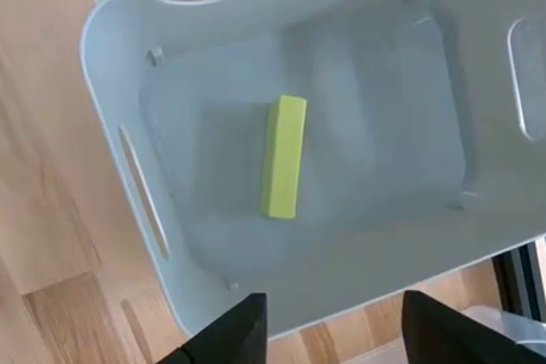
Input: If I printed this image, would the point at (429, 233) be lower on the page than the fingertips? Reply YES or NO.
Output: NO.
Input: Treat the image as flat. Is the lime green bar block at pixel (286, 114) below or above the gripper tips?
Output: The lime green bar block at pixel (286, 114) appears above the gripper tips in the image.
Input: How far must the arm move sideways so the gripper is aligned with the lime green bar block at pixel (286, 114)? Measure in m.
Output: That's 0.017 m to the left.
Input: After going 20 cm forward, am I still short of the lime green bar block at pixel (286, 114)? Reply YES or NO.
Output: NO
